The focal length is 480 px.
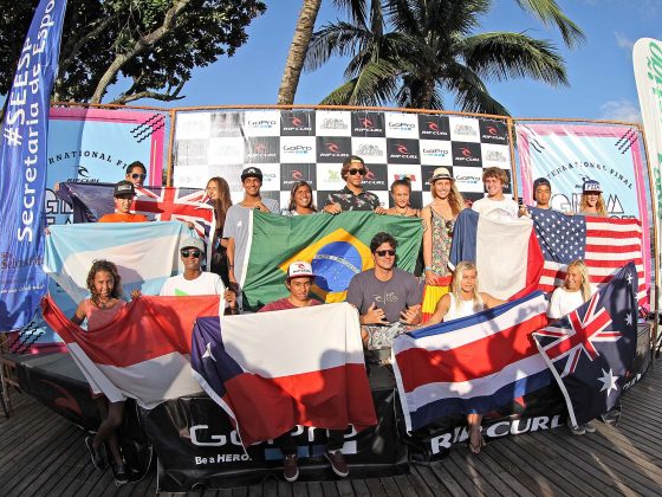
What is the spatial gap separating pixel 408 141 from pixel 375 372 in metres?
4.10

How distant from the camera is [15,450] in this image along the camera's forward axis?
4382 millimetres

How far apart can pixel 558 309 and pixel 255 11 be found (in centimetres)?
1290

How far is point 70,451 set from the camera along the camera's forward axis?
434cm

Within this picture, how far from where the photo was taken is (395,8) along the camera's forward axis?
14734mm

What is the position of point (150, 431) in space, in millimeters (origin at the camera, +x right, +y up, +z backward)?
(-1370, -1390, -3704)

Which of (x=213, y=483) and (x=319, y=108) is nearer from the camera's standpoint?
(x=213, y=483)

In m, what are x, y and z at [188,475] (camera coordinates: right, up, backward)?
(-1.07, -1.70, -3.66)

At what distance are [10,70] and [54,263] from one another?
38.6 feet

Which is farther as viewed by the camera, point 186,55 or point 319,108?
point 186,55

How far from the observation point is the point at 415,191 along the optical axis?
286 inches

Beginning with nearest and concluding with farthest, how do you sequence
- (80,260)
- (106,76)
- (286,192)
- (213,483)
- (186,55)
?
(213,483)
(80,260)
(286,192)
(106,76)
(186,55)

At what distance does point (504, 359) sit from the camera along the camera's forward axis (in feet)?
14.1

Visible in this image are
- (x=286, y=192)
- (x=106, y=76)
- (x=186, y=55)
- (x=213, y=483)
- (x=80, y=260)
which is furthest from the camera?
(x=186, y=55)

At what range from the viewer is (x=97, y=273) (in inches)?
165

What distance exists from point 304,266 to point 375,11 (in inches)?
491

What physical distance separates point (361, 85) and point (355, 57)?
1986mm

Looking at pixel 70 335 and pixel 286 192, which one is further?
pixel 286 192

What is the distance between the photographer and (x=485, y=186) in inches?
265

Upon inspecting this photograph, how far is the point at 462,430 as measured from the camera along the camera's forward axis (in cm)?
424

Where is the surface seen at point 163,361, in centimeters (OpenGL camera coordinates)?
(-137, -93, -400)

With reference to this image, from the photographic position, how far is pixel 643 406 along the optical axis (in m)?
5.43

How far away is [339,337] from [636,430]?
323 cm
